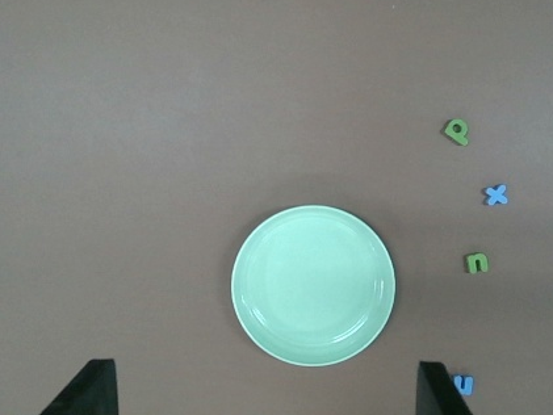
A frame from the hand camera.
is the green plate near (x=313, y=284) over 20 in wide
No.
